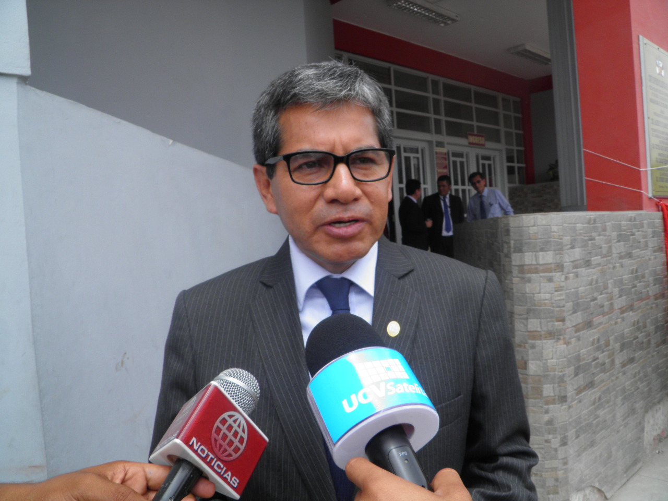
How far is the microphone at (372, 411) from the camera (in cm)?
51.3
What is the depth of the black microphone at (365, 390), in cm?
51.3
